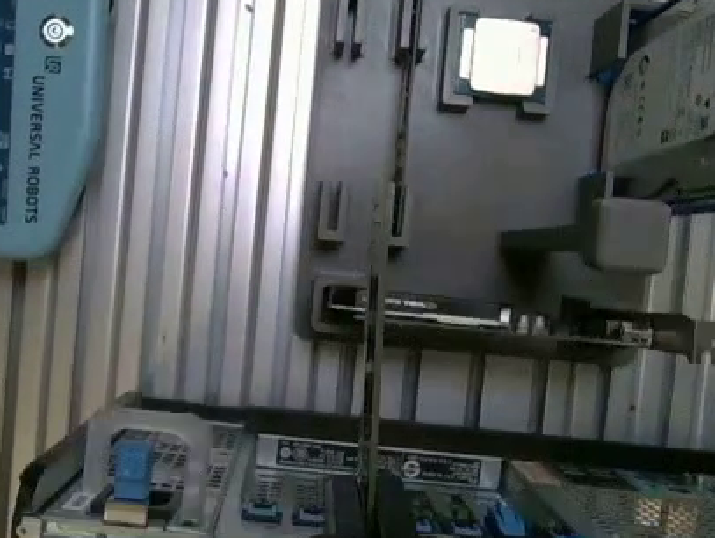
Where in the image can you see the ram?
[375,331]

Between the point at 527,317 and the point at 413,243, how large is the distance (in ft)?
0.290

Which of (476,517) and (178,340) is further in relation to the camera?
(178,340)

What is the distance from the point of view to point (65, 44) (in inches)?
14.23

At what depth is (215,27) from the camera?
0.410 meters

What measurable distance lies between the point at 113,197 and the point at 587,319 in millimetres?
273

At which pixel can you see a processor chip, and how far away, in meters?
(503, 55), 0.403 meters

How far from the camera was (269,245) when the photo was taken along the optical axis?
0.412 meters

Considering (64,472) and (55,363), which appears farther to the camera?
(55,363)

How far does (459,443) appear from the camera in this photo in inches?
16.00

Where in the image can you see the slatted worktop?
(208, 299)

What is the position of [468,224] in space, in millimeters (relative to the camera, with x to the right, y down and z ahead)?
(65, -26, 415)

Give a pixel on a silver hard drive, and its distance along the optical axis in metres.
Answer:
(707,88), 0.321 metres

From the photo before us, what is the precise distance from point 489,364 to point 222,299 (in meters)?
0.166

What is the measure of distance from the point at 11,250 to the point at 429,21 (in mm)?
269

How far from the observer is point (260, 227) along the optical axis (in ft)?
1.358

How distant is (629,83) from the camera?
392 mm

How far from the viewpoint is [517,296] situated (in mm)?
418

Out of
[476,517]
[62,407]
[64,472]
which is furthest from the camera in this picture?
[62,407]

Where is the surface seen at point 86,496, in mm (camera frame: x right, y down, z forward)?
(-104, 87, 256)

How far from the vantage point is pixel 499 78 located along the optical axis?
40.3 centimetres
